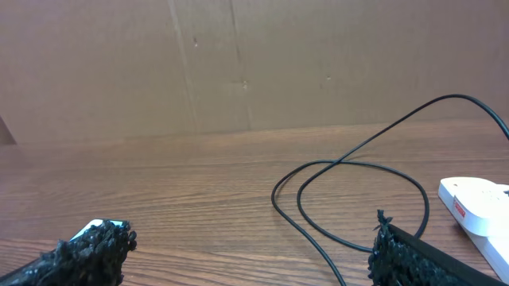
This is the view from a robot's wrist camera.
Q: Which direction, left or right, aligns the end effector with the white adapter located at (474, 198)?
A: Right
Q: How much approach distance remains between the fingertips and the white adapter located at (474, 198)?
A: Approximately 5.7 in
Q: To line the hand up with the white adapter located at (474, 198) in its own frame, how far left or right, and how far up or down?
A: Right 9.0 in, down 3.6 in
